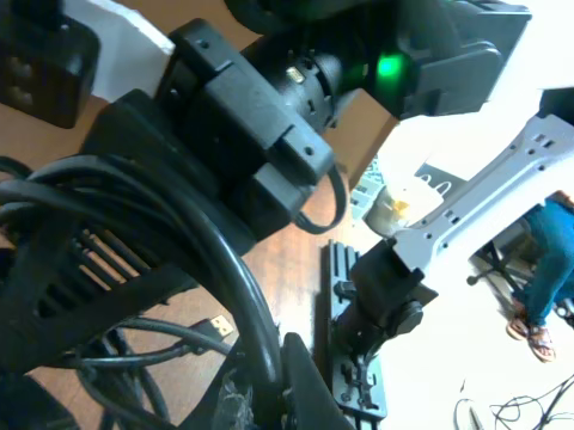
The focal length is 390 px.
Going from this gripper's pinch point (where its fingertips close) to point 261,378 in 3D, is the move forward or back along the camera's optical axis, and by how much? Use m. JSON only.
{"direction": "back", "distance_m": 0.021}

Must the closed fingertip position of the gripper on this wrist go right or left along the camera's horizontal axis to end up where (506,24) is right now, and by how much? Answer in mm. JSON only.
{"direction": "right", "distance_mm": 116}

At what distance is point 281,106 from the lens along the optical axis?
12.0 cm

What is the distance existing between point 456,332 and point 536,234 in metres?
0.830

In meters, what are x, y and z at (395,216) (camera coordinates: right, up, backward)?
(0.680, -0.011, -2.466)

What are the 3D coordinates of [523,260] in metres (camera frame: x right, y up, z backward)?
(1.650, -0.322, -2.740)

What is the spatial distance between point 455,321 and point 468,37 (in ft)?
7.386

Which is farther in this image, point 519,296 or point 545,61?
point 519,296

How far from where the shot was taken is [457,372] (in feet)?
6.125

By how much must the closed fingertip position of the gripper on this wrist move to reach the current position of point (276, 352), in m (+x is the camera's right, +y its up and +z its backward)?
(0.001, 0.006, 0.017)

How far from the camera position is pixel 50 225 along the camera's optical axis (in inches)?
4.11

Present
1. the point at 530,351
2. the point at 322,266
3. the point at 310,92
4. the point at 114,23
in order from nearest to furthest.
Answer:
the point at 114,23 < the point at 310,92 < the point at 322,266 < the point at 530,351

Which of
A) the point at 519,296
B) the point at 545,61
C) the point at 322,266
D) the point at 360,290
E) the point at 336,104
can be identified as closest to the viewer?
the point at 336,104

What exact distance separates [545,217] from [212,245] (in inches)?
107.51

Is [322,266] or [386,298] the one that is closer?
[386,298]

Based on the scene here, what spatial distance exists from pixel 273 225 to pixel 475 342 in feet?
7.664

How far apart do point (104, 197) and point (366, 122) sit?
0.876 meters

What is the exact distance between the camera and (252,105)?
0.113 meters

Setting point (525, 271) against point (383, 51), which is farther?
point (525, 271)

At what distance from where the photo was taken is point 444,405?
5.486 feet

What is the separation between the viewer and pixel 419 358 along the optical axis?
184.2 centimetres

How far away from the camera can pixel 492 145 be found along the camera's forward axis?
2382 mm

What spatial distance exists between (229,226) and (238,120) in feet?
0.097

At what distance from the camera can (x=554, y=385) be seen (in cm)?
207.6

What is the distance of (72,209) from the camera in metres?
0.095

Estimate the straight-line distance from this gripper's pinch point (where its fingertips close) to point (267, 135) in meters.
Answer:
0.059

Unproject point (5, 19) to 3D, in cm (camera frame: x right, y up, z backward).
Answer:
(-9.5, 6.6, -12.8)
